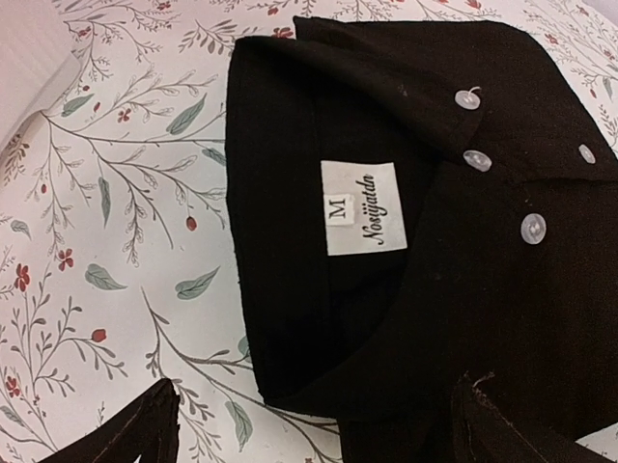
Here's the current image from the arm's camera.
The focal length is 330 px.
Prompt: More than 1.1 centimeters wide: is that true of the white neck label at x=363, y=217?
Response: yes

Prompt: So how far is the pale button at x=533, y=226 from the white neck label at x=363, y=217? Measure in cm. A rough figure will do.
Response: roughly 7 centimeters

